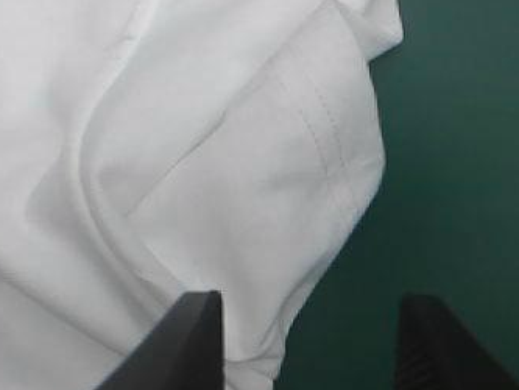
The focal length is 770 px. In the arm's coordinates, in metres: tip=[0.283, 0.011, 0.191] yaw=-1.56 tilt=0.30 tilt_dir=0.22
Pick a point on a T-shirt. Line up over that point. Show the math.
T-shirt: at (95, 27)
Where the gripper would land: (325, 239)
Offset right in the picture ≈ -0.065 m
Offset up in the picture ≈ 0.057 m
Picture right, in the arm's axes = (cos(yaw), sin(yaw)) = (cos(-1.56), sin(-1.56)) = (0.011, -1.000)
Picture up, in the arm's axes = (-sin(yaw), cos(yaw)) = (1.000, 0.011)
Move = offset right × picture right + offset up × picture up = -0.065 × (0.011, -1.000) + 0.057 × (1.000, 0.011) = (0.056, 0.066) m
New position = tip + move = (0.283, 0.011) + (0.056, 0.066) = (0.339, 0.077) m
Distance to move = √(0.056² + 0.066²) = 0.087 m
Lined up already (within 0.02 m)? 0.087 ≥ 0.02, so no
